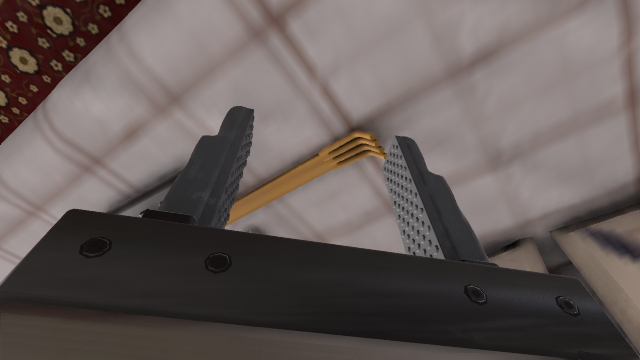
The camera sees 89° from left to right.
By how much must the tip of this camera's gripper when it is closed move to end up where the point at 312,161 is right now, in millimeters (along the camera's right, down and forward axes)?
(-9, -3, 217)

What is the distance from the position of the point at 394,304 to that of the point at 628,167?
1.546ft

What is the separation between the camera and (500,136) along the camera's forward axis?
35.6 centimetres

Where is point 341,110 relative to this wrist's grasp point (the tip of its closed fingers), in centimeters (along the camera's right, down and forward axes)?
(2.1, -5.4, 18.6)

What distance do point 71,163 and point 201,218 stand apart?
1.301ft

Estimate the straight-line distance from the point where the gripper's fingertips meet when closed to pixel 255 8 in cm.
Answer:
18.6

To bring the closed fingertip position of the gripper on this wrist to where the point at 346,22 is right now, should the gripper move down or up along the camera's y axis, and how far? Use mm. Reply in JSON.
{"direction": "up", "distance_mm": 119}

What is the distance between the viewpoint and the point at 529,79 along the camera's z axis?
1.035 ft

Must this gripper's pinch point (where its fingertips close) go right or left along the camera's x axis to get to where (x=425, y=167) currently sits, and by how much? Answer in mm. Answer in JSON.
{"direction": "right", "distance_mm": 41}

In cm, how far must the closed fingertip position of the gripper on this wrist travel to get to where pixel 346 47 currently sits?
18.0

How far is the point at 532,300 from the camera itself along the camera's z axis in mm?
67

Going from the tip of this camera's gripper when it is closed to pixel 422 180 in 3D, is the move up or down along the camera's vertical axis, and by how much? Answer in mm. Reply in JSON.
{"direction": "down", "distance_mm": 18}

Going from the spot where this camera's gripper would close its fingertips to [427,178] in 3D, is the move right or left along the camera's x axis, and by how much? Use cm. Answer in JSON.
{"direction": "right", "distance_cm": 3.9}

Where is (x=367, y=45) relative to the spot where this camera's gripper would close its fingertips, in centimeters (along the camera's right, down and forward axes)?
(4.2, -10.4, 14.5)

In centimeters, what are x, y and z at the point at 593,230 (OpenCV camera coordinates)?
(34.0, 6.3, 40.4)

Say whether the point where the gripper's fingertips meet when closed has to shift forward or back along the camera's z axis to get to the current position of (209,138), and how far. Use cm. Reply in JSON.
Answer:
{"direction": "back", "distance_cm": 3.8}

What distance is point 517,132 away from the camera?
353 millimetres

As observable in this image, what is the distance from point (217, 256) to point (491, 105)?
0.348 m

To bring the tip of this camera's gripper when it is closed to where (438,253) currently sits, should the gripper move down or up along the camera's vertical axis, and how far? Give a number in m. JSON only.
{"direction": "down", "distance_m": 0.040}

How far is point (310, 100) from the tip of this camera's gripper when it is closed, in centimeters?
19.1
